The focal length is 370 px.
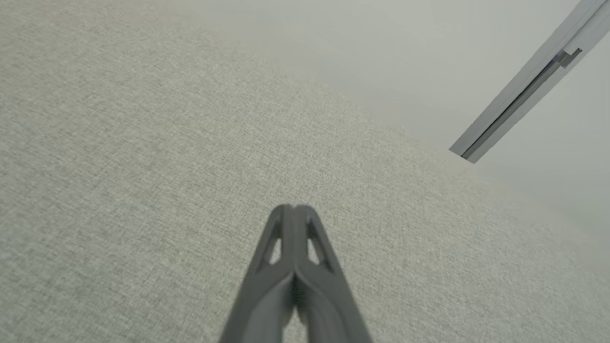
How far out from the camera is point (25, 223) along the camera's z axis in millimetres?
159

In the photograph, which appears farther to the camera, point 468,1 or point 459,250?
point 468,1

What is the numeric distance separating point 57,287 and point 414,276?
0.630ft

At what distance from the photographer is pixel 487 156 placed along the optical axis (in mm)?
736

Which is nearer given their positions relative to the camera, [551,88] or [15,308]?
[15,308]

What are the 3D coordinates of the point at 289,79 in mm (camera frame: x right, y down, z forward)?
(-15, -91, 373)

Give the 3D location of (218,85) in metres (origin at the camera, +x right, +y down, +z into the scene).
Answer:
(-0.070, -0.069, 0.302)

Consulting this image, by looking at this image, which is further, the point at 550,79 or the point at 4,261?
the point at 550,79

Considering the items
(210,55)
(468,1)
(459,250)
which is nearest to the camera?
(459,250)

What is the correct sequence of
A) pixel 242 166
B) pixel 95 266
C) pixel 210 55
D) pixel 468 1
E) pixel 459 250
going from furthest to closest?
pixel 468 1 → pixel 210 55 → pixel 459 250 → pixel 242 166 → pixel 95 266

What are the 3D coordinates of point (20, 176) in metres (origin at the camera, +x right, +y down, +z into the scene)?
(-0.137, 0.002, 0.173)

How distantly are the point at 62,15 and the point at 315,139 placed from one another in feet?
0.735

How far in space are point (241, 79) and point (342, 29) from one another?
0.404 m

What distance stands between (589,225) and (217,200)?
0.842m

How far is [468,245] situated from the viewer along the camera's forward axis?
11.10 inches

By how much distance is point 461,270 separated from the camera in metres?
0.255

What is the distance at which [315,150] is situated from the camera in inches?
11.37

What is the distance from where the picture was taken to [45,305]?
139 mm

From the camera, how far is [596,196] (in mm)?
715

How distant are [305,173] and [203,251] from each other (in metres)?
0.101

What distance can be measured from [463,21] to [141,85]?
1.806ft

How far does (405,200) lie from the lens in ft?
0.952

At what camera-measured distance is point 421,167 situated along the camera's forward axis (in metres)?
0.351
